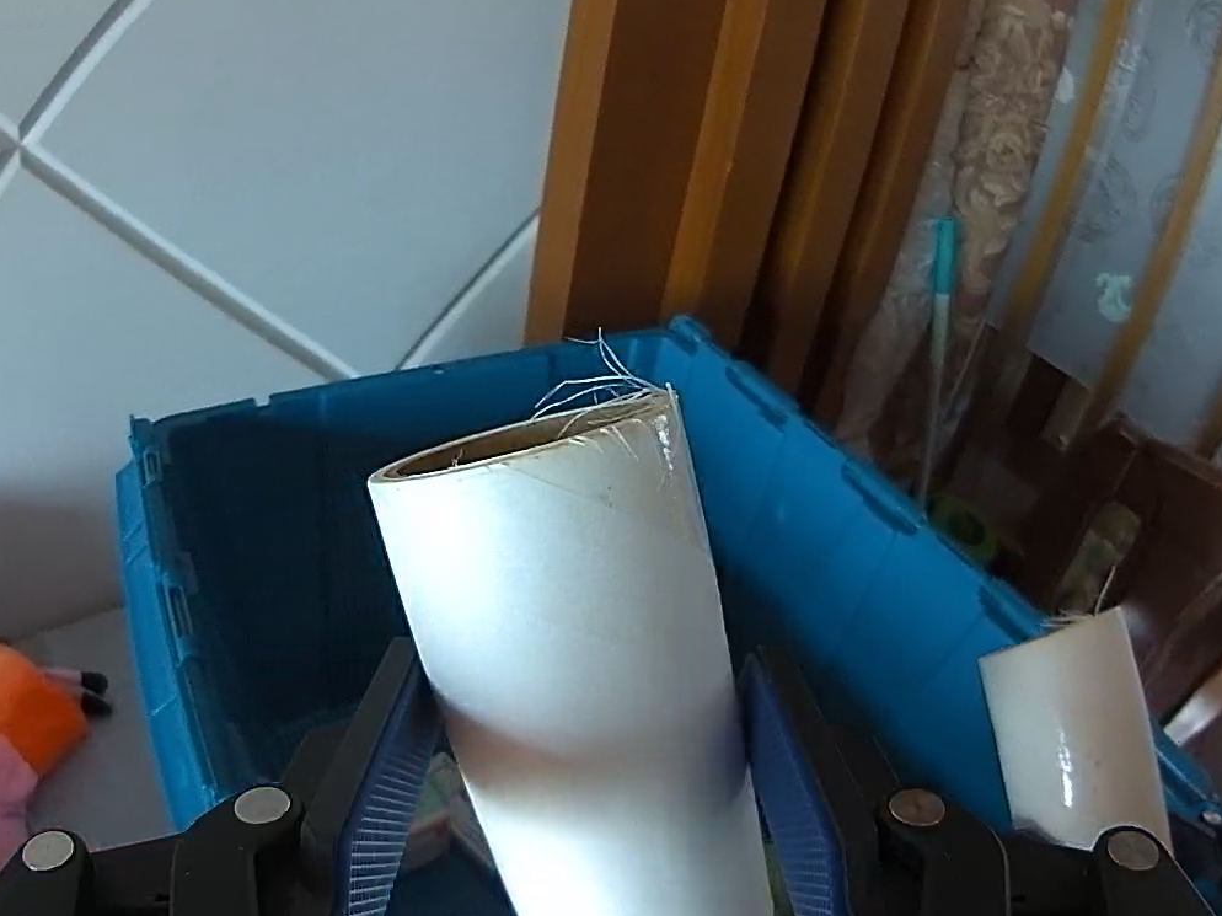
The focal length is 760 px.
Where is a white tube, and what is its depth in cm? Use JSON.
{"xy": [548, 551], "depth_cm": 9.6}
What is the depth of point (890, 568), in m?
0.436
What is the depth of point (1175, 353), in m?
1.011
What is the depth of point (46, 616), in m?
0.594
